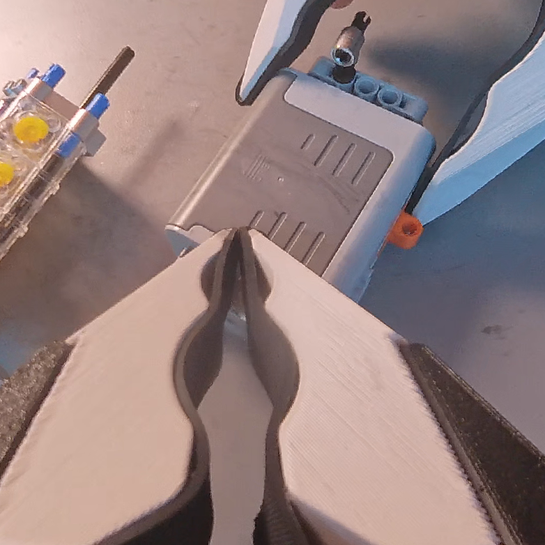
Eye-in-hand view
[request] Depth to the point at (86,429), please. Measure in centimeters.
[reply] 7.8
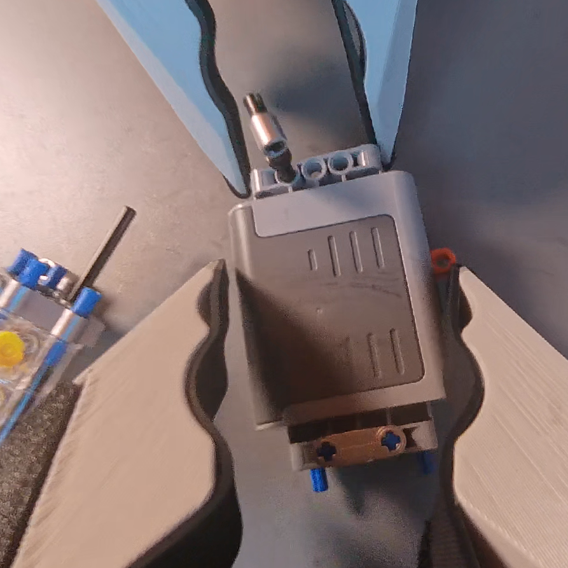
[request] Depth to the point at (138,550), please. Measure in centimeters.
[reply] 6.5
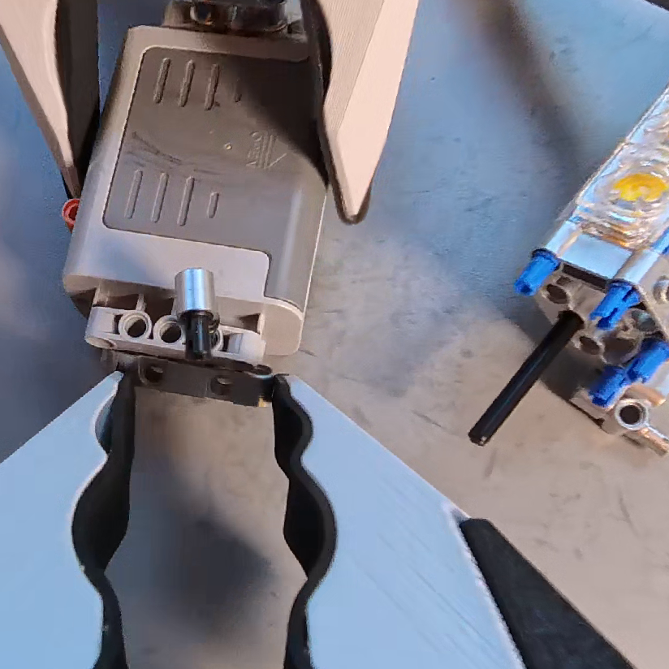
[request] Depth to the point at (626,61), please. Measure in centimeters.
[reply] 21.2
